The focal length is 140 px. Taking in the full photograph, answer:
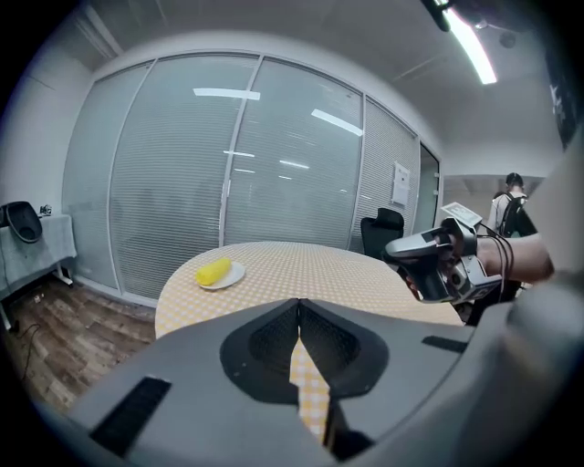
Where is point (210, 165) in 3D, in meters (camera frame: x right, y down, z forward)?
(-0.560, -0.467, 0.807)

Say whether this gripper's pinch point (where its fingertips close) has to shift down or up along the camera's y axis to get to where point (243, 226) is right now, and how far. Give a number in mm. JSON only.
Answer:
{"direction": "up", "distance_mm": 103}

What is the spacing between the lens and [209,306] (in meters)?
0.245

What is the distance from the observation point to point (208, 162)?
0.799 m

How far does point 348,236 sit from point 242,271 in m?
1.037

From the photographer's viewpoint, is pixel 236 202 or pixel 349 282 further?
pixel 236 202

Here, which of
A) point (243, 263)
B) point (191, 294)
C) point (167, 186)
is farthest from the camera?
point (167, 186)

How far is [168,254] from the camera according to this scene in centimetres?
82.3

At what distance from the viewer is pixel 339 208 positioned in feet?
3.691

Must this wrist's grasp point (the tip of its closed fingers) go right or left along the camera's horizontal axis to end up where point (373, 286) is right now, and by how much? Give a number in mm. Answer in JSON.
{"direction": "right", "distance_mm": 274}

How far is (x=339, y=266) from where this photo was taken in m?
0.579

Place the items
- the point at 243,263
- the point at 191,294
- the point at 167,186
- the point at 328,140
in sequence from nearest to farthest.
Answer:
the point at 191,294
the point at 243,263
the point at 167,186
the point at 328,140

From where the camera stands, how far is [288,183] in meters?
0.976

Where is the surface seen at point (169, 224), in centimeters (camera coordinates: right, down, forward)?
(-87.7, -6.3, 79.2)

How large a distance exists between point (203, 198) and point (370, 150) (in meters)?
1.480

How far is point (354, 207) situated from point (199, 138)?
134.4 cm

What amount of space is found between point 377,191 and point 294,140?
916mm

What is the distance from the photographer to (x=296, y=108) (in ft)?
2.856

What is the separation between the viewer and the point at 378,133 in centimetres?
109.7

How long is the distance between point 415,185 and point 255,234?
6.563 ft

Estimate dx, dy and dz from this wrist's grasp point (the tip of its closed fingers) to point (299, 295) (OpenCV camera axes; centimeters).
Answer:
(1.2, 11.0, 23.7)

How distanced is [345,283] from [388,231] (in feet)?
3.080

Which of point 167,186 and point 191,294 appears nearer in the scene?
point 191,294

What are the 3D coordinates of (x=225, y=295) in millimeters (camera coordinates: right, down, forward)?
(-156, 147, 290)

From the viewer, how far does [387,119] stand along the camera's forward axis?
1102 mm

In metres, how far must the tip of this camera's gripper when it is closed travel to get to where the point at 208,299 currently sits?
0.266

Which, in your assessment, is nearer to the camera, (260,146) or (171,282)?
(171,282)
